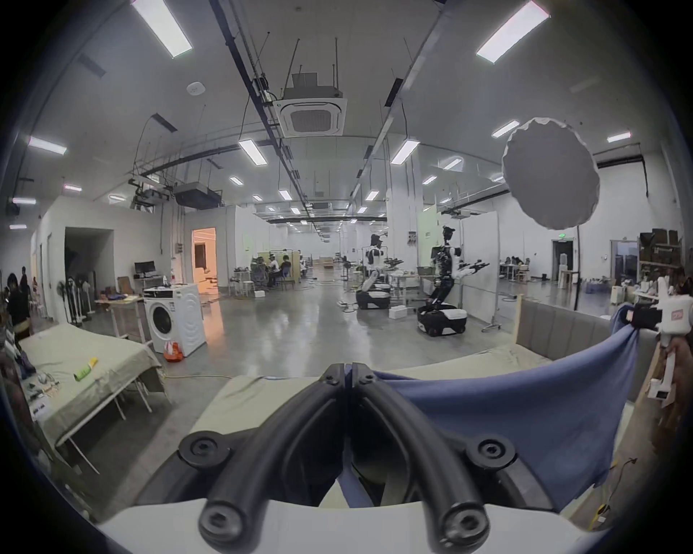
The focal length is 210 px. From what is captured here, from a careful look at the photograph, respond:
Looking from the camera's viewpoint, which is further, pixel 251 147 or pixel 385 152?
pixel 385 152

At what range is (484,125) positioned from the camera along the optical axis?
4233mm

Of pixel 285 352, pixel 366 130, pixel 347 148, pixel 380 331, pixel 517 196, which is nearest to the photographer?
pixel 517 196

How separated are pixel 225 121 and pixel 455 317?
731.7cm

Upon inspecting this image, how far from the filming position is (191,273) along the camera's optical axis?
21.216ft

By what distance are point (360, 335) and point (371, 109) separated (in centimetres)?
584.9

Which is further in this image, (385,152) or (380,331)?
(385,152)

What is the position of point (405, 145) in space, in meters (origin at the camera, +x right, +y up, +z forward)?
(1.242, 2.815, 3.659)

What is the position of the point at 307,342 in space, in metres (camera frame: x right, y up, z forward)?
(-0.537, -0.886, 2.714)

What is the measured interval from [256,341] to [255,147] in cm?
374.3

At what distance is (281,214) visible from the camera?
8.518 meters

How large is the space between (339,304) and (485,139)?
7.476 m

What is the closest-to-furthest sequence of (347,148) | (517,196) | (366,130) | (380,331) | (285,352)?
(517,196), (285,352), (380,331), (366,130), (347,148)

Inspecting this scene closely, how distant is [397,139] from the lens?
586.6 centimetres

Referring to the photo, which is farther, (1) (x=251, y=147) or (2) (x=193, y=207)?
(2) (x=193, y=207)

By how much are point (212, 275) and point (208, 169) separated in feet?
14.180

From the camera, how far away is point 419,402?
135mm

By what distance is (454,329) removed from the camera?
262.8 cm

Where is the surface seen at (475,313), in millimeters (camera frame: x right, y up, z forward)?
(2269, -629, 3137)

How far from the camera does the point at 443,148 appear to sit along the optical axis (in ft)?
21.013

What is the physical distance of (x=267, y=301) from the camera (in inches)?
208.74

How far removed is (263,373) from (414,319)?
2648 mm

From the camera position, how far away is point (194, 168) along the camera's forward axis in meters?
5.773
